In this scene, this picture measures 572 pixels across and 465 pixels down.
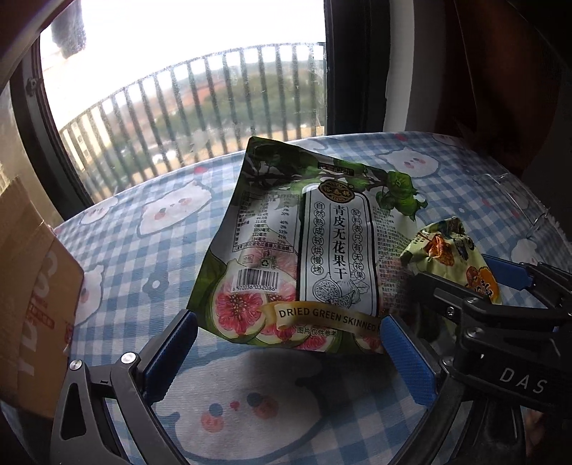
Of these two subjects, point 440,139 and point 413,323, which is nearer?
point 413,323

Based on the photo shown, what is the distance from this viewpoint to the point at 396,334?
87 millimetres

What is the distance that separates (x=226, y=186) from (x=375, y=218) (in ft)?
0.617

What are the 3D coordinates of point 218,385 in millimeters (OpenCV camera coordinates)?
(-46, 87, 118)

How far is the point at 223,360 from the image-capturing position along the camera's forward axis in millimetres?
129

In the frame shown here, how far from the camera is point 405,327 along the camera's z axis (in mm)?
86

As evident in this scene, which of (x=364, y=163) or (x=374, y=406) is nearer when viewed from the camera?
(x=374, y=406)

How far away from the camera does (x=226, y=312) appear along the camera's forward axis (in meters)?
0.111

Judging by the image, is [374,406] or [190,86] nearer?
[374,406]

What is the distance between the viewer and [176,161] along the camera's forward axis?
0.489 meters

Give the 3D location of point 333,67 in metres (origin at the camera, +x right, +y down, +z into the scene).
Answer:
(0.103, -0.420, 0.370)

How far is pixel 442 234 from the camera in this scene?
0.128 m

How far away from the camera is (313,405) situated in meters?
0.107

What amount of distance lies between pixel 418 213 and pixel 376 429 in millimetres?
204

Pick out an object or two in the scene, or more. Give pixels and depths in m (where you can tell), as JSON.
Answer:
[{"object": "green dried-fig bag", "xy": [307, 258], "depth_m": 0.121}, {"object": "blue checked tablecloth", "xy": [150, 258], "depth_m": 0.191}, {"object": "brown cardboard box", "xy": [32, 304]}, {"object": "dark red curtain", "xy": [507, 72]}]

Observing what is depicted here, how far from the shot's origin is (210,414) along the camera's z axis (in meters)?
0.104

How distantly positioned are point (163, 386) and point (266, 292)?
2.73 inches
